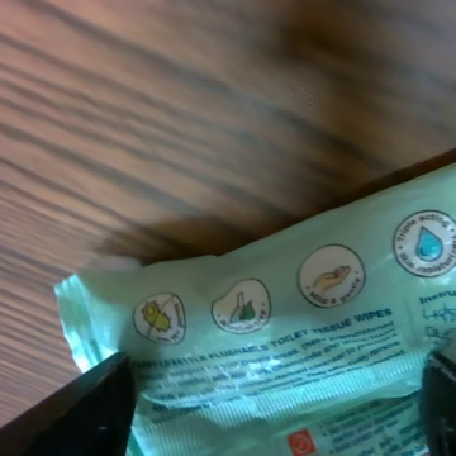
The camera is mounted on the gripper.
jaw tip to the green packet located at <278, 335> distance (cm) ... 1
